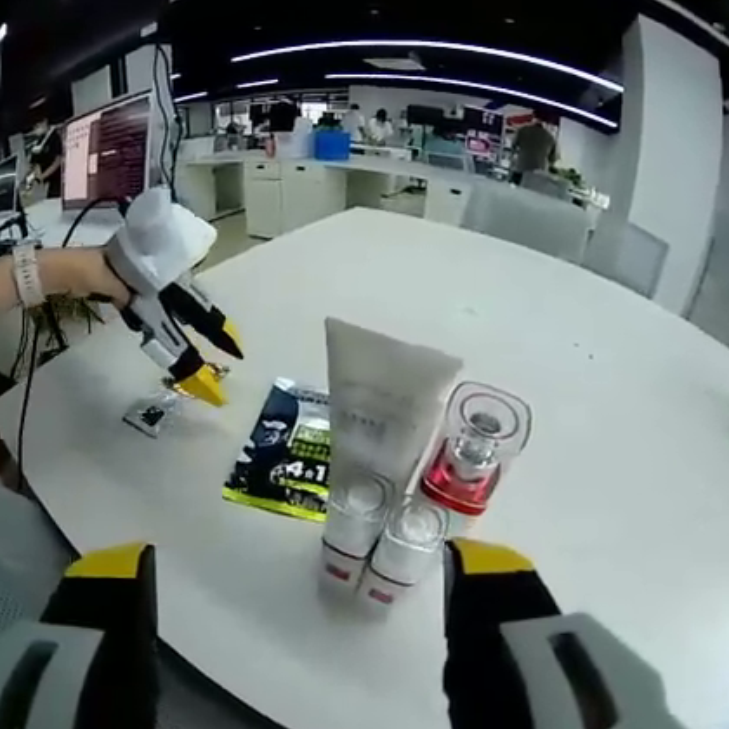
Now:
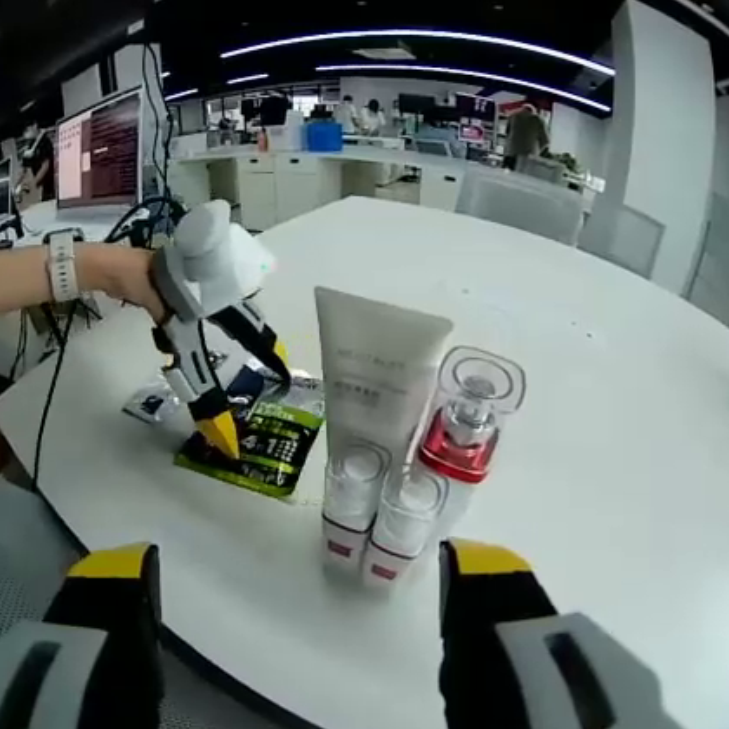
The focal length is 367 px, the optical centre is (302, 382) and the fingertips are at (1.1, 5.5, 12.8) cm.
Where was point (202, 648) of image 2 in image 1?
[196, 662]
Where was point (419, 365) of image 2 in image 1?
[426, 399]
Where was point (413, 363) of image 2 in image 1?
[421, 397]
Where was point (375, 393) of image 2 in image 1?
[381, 425]
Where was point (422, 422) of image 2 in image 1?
[426, 455]
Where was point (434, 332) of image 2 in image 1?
[443, 368]
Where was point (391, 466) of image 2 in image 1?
[393, 496]
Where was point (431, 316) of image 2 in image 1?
[441, 353]
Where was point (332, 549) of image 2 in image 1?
[330, 572]
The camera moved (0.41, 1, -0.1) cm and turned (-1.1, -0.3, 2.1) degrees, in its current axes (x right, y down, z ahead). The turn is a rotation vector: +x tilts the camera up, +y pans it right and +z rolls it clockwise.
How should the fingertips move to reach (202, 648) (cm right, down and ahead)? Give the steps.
Same point in image 1: (196, 662)
Lens distortion: too large to triangulate
Estimated depth ≈ 18.9 cm
Right of the camera ≈ -6.6 cm
Down from the camera ≈ 17.6 cm
Offset = (right, down, depth) - fingertips = (-6.6, 17.6, 18.9) - (1.1, 5.5, 12.8) = (-7.7, 12.1, 6.1) cm
Would the fingertips close on that exact spot? no
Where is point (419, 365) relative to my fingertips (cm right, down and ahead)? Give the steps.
Same point in image 1: (426, 399)
Lens distortion: too large to triangulate
Estimated depth ≈ 14.7 cm
Right of the camera ≈ 4.9 cm
Down from the camera ≈ -0.7 cm
Offset = (right, down, depth) - fingertips = (4.9, -0.7, 14.7) - (1.1, 5.5, 12.8) = (3.8, -6.2, 1.9) cm
Would the fingertips close on that exact spot? no
